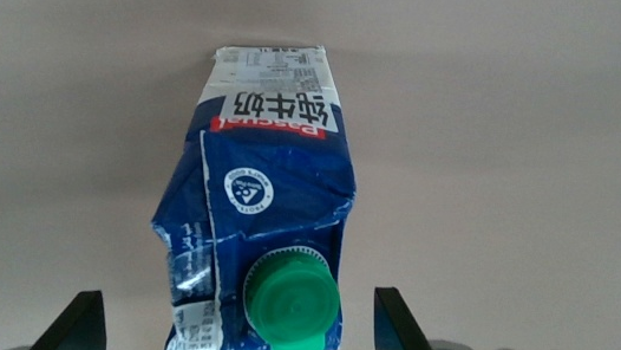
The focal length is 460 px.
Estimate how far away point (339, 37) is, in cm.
31.4
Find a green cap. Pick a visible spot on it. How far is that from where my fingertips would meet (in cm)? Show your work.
Where the fingertips would meet: at (239, 296), depth ~ 16.4 cm
Green cap: at (292, 298), depth ~ 14.6 cm
Forward = object depth - fingertip depth = 14.6 - 16.4 = -1.8 cm
Right of the fingertips ~ 1.8 cm
Down from the fingertips ~ -0.6 cm
Distance = sqrt(forward**2 + right**2 + down**2) = sqrt((-1.8)**2 + 1.8**2 + (-0.6)**2) = 2.6 cm
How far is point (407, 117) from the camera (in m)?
0.338
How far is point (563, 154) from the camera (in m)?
0.349
